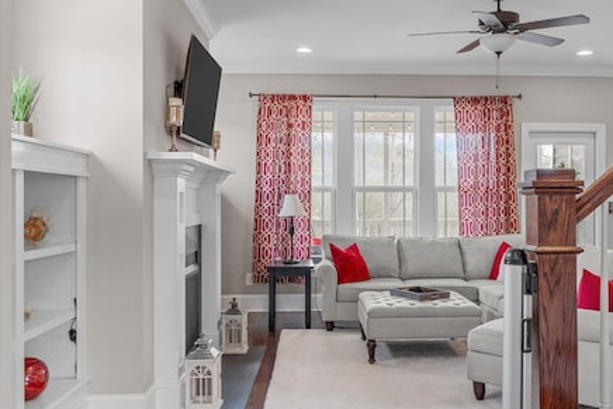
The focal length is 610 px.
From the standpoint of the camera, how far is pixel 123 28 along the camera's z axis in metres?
3.37

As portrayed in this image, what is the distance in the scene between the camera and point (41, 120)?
337cm

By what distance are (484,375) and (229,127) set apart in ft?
13.9

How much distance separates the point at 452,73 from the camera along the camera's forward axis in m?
6.90

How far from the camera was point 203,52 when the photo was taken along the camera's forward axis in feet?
14.0

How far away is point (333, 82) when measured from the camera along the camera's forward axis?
273 inches

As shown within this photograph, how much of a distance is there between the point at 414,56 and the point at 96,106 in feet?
12.7

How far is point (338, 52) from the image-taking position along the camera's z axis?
20.3 feet

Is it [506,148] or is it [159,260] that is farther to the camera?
[506,148]

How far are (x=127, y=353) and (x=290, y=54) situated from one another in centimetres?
385

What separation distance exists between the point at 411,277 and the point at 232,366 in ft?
7.48

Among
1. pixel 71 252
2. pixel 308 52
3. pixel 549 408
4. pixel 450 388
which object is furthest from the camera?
pixel 308 52

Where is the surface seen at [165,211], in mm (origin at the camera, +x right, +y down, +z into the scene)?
(-817, 40, 3581)

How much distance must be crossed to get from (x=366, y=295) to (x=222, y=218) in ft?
7.82

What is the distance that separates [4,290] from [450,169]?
229 inches

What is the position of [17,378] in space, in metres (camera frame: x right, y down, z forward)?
(-1.22, 0.74, 2.67)

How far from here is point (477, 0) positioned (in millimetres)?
4506

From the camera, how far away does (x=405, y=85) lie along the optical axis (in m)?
6.93

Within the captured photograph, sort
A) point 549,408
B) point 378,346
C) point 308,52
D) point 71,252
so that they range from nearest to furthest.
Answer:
point 549,408 < point 71,252 < point 378,346 < point 308,52

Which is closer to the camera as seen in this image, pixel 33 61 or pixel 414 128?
pixel 33 61

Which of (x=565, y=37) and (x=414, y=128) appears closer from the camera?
(x=565, y=37)

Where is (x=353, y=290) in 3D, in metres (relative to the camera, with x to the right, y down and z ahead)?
(0.44, 0.79, 5.61)

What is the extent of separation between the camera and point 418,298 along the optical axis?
4.71m
